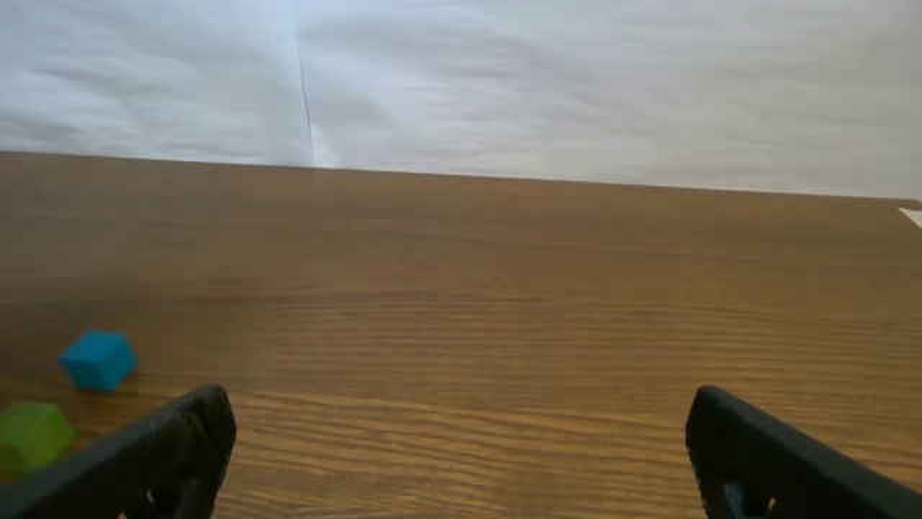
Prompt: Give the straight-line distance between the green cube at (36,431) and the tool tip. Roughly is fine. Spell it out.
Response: twenty-eight centimetres

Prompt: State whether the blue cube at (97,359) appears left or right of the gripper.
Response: left

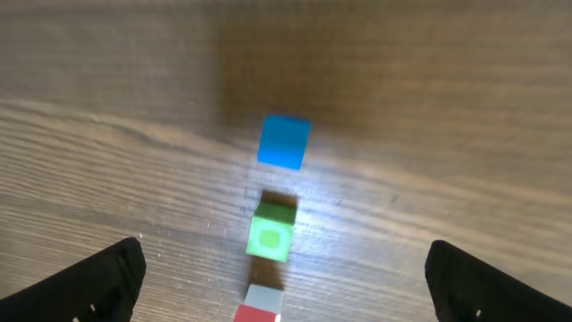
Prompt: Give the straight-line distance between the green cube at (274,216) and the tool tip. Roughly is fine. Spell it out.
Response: eight centimetres

